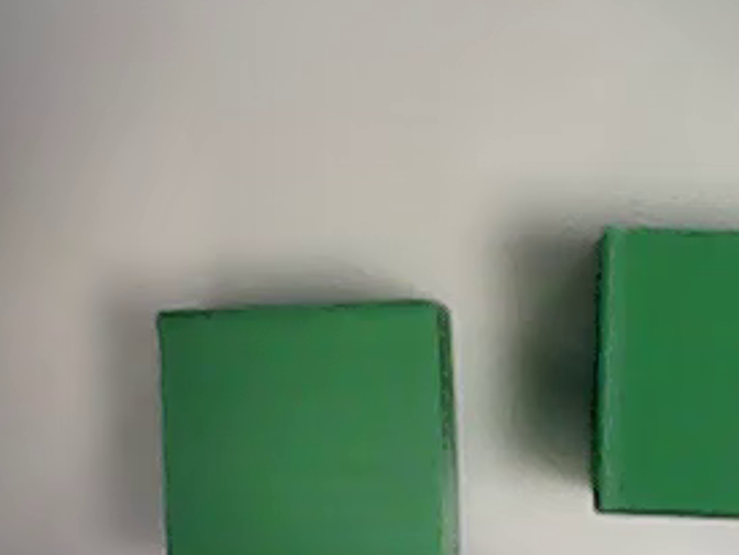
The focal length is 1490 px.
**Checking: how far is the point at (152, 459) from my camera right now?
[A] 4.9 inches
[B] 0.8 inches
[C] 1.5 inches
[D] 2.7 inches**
[A]

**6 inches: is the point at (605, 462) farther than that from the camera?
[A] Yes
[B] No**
[B]

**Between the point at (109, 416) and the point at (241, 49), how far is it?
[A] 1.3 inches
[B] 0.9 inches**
[A]

